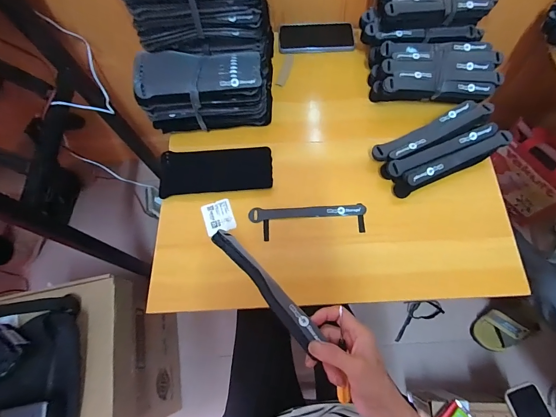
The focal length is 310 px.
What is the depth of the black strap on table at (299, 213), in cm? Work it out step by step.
Opposite edges: (248, 218), (365, 213)
Physical size ~ 20.2 cm
Size in the image = sqrt((365 - 248)**2 + (218 - 213)**2) = 117 px
Depth = focal length * physical size / size in the image = 310 * 20.2 / 117 = 53.5 cm
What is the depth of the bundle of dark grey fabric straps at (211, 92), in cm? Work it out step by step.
Opposite edges: (133, 91), (271, 92)
Physical size ~ 24.5 cm
Size in the image = sqrt((271 - 133)**2 + (92 - 91)**2) = 138 px
Depth = focal length * physical size / size in the image = 310 * 24.5 / 138 = 55.0 cm
